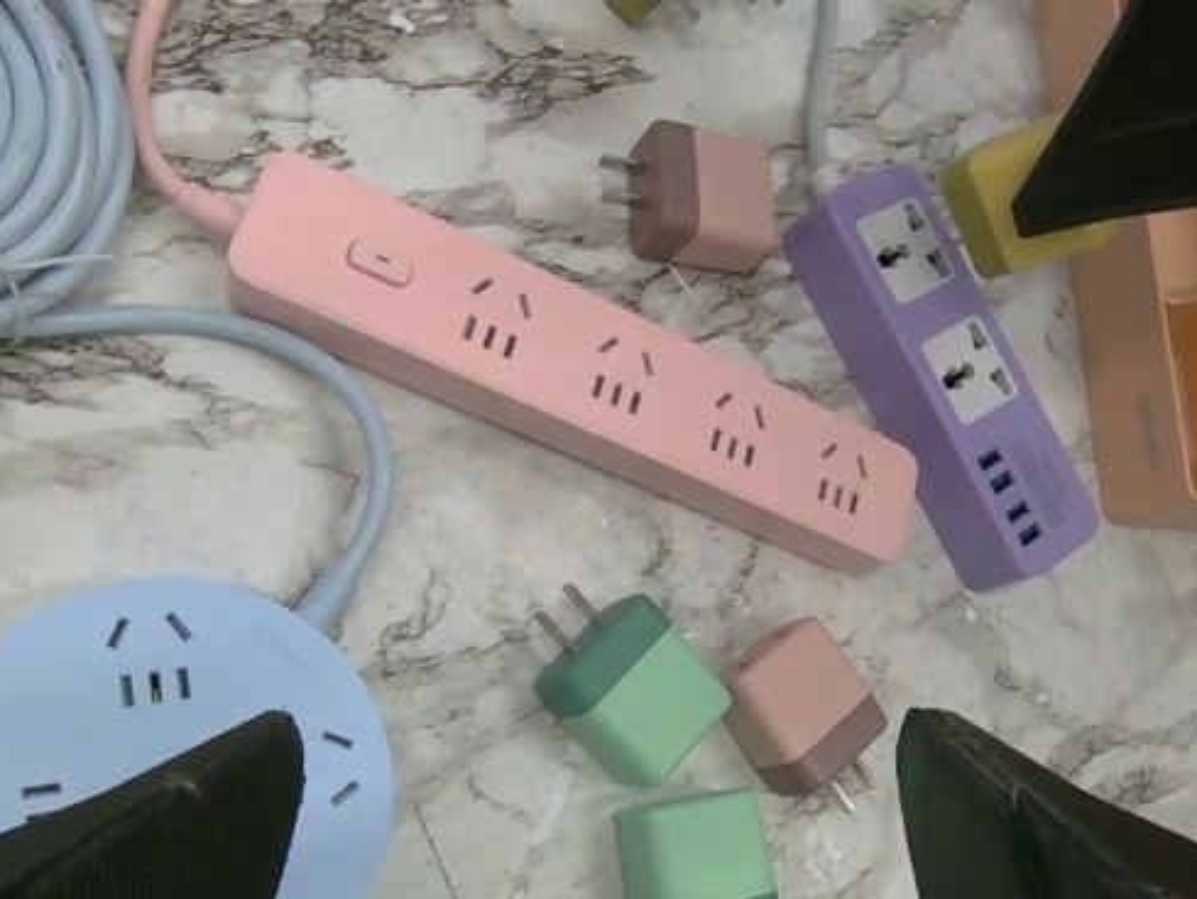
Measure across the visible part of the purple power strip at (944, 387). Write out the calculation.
True size ≈ 15.7 cm
Edges: (840, 186), (1041, 573)
Size in the image = √((1041 - 840)² + (573 - 186)²) = 436 px
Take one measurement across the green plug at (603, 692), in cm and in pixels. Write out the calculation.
True size ≈ 4.4 cm
Edges: (566, 728), (673, 627)
Size in the image = √((673 - 566)² + (728 - 627)²) = 147 px
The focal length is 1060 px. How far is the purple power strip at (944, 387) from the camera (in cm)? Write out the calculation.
Distance from the camera = focal length × true size / size in the image = 1060 × 15.7 / 436 = 38.2 cm
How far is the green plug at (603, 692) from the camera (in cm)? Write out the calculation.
Distance from the camera = focal length × true size / size in the image = 1060 × 4.4 / 147 = 31.7 cm
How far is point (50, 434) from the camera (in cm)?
28.3
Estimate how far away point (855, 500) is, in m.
0.359
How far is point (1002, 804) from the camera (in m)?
0.109
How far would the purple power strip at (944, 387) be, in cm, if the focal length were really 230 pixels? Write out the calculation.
Distance from the camera = focal length × true size / size in the image = 230 × 15.7 / 436 = 8.3 cm
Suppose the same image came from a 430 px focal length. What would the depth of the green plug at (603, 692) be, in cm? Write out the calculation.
Distance from the camera = focal length × true size / size in the image = 430 × 4.4 / 147 = 12.9 cm
